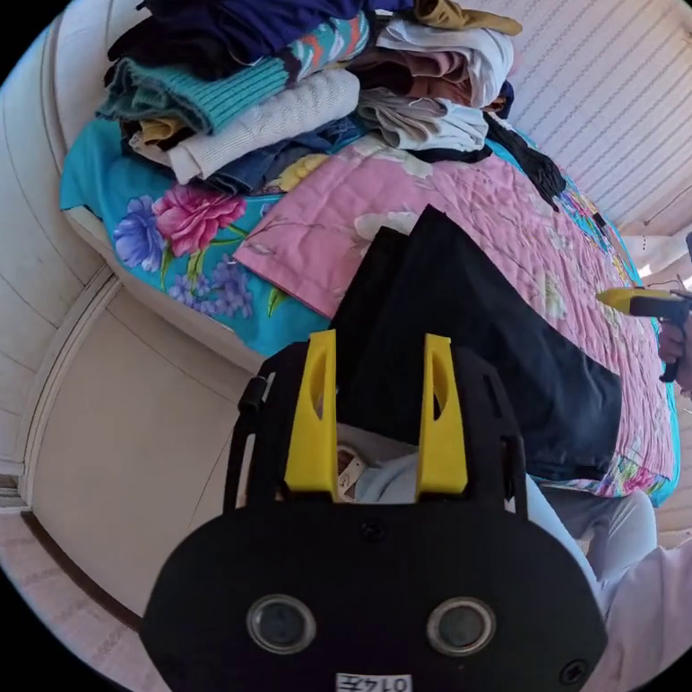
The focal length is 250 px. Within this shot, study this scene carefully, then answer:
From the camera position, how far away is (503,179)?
0.554 metres

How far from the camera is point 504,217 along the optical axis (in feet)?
1.483

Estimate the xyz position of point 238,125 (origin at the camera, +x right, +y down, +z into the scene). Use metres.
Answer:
(-0.138, -0.253, 0.215)

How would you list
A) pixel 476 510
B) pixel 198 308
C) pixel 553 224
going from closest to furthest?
pixel 476 510 → pixel 198 308 → pixel 553 224

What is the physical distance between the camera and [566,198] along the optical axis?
32.24 inches

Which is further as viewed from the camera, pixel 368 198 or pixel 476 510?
pixel 368 198

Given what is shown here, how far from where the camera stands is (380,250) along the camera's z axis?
0.294 metres

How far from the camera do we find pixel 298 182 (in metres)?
0.323

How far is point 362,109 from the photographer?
429mm

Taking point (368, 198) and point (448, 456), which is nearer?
point (448, 456)

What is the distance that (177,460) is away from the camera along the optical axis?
72.9 centimetres

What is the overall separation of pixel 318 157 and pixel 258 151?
12.6 centimetres

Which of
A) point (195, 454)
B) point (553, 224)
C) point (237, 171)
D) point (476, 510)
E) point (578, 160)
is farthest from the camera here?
point (578, 160)

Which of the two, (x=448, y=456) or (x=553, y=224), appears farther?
(x=553, y=224)

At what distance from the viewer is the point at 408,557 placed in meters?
0.042

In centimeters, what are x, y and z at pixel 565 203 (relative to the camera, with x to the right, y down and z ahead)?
(103.2, -68.9, 78.2)

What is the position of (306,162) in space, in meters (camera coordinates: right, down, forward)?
(-0.075, -0.296, 0.346)

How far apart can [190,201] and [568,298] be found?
0.759 m

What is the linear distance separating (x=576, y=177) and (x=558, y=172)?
3.179 feet

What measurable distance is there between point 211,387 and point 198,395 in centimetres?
5.5

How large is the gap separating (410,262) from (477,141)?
1.954 feet

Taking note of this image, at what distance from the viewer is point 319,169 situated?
0.330m

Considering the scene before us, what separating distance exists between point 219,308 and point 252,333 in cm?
6.2
